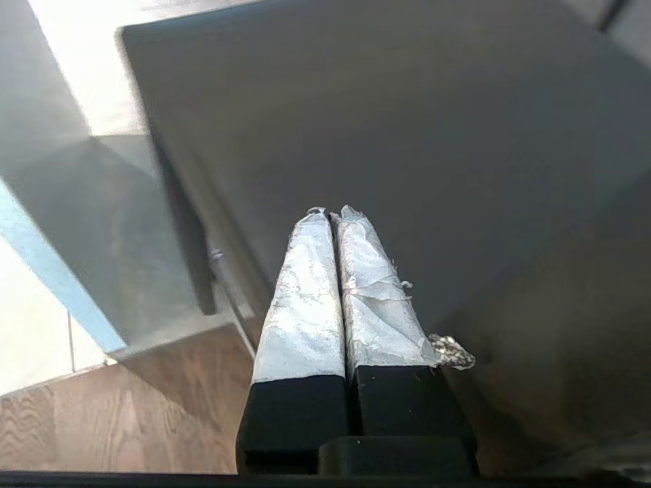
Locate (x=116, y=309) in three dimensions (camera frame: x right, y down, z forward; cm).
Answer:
(-39.2, 12.3, 79.8)

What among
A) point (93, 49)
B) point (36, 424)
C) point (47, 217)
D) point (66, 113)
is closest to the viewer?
point (47, 217)

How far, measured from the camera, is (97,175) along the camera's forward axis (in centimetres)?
100.9

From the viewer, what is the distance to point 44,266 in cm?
54.8

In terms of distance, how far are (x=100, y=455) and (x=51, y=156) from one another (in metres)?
0.49

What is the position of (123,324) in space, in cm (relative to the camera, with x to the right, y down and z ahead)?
(-38.6, 15.4, 81.3)

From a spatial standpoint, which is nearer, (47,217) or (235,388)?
(47,217)

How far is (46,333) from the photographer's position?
79.6 cm

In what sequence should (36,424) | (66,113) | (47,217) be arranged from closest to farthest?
(47,217)
(36,424)
(66,113)

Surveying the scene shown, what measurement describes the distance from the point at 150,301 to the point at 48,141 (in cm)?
35.5

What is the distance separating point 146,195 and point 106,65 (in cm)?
56.2

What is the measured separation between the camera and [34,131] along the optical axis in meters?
0.59

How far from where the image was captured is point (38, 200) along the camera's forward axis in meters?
0.53

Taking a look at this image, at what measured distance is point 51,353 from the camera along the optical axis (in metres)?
0.78

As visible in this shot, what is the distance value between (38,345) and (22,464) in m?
0.20

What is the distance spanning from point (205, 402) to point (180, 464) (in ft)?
0.35

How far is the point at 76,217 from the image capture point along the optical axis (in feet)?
2.25

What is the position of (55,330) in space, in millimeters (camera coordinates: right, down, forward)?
(-517, 166, 803)

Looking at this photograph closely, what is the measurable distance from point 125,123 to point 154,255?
45.3 cm

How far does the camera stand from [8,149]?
0.47 meters

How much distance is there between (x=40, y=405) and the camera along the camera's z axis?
72.2 centimetres

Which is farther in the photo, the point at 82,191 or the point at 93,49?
the point at 93,49

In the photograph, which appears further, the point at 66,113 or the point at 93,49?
the point at 93,49
